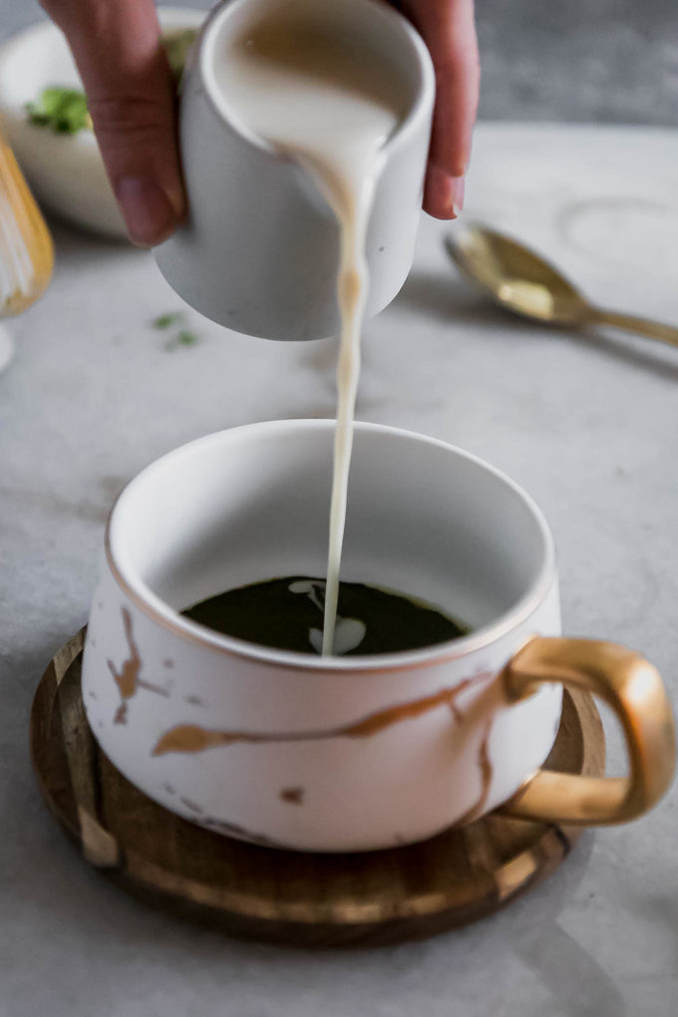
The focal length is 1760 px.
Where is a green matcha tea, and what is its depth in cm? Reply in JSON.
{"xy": [305, 616], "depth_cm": 44.9}
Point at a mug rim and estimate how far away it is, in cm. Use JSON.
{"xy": [308, 659], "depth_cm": 36.0}
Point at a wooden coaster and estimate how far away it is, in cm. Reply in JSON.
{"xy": [274, 873], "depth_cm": 38.3}
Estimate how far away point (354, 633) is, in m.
0.44
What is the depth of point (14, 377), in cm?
60.4
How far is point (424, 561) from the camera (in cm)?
46.5
